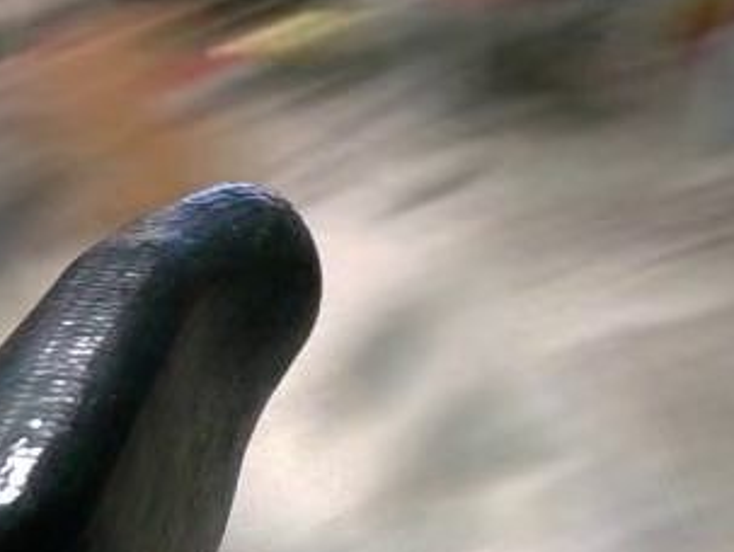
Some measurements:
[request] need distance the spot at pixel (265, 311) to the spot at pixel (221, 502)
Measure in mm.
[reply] 16 millimeters
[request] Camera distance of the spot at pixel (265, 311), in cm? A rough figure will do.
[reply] 9 centimeters
